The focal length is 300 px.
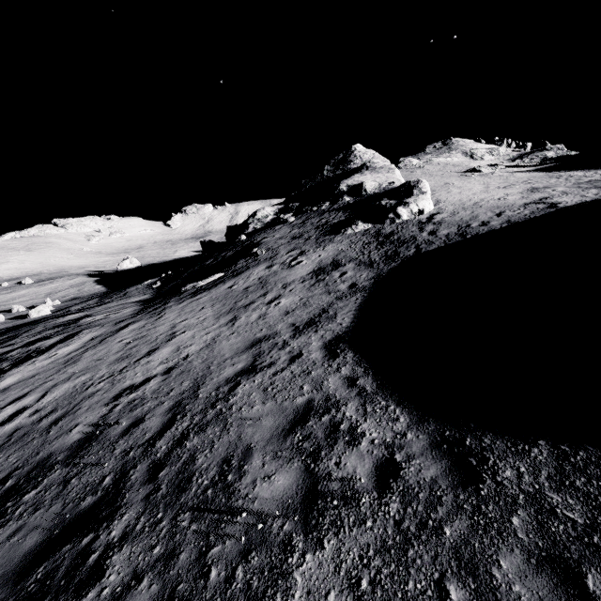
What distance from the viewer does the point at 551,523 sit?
10.6 ft

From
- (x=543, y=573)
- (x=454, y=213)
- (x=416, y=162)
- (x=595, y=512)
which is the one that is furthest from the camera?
(x=416, y=162)

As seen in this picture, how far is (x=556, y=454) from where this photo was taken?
12.8 feet

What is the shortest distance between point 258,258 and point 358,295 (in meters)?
12.1

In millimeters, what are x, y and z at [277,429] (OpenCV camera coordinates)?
(-434, 2435, 5668)

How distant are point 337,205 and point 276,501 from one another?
32385 mm

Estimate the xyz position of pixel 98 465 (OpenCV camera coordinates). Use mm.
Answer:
(-4117, 3353, 6113)

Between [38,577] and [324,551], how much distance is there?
13.8 feet

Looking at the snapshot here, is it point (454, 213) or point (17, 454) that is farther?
point (454, 213)

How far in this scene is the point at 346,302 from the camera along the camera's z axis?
442 inches

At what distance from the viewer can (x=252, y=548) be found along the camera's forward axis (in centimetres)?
381

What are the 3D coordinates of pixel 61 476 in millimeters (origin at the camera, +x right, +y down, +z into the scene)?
(-4853, 3575, 6102)

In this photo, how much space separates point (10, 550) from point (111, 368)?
5.75 metres

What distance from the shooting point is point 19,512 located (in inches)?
217

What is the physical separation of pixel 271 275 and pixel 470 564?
50.0 feet

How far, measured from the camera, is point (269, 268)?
18906mm

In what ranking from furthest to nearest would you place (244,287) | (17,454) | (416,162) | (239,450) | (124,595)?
(416,162) > (244,287) > (17,454) > (239,450) > (124,595)

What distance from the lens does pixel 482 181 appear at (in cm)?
3048

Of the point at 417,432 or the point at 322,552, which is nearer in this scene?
the point at 322,552

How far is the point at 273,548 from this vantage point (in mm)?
3736

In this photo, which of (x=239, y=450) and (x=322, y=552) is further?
(x=239, y=450)

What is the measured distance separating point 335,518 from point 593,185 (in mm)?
29556

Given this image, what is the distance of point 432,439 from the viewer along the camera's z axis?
4695 millimetres
